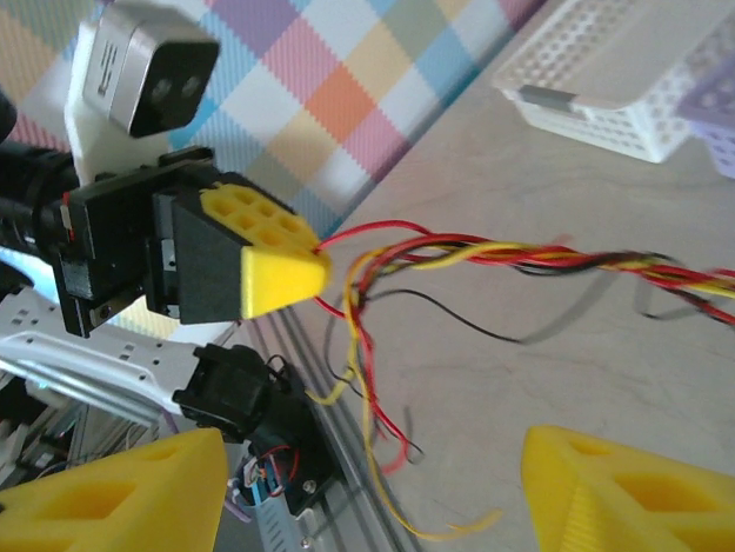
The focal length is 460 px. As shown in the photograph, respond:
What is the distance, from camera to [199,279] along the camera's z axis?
19.4cm

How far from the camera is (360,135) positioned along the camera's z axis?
75.8 centimetres

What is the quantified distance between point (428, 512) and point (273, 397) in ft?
0.65

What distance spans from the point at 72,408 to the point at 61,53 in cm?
89.7

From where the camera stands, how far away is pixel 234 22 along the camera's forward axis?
2.044 ft

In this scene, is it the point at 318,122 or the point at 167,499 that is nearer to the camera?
the point at 167,499

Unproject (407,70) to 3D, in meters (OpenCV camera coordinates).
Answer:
(0.065, -0.332, 0.744)

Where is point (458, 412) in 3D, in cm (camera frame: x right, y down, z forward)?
(8.1, 12.2, 41.4)

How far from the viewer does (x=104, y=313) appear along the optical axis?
0.648 ft

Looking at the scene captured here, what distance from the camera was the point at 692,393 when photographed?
0.30 meters

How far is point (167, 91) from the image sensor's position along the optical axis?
0.17 metres

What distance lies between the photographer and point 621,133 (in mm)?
416

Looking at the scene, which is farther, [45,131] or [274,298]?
[45,131]

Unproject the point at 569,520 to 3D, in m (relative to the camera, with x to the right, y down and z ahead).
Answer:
(0.032, 0.039, 0.073)

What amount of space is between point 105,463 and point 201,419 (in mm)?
395

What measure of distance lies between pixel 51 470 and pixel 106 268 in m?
1.14

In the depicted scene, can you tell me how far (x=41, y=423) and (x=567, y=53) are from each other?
1370 mm

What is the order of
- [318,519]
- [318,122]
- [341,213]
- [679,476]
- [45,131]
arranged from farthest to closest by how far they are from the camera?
[341,213] > [318,122] > [45,131] > [318,519] > [679,476]

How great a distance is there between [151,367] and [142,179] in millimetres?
304

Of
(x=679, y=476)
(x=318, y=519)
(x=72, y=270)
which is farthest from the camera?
(x=318, y=519)

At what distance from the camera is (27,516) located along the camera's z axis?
0.06 m

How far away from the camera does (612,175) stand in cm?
44.9

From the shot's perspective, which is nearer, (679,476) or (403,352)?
(679,476)
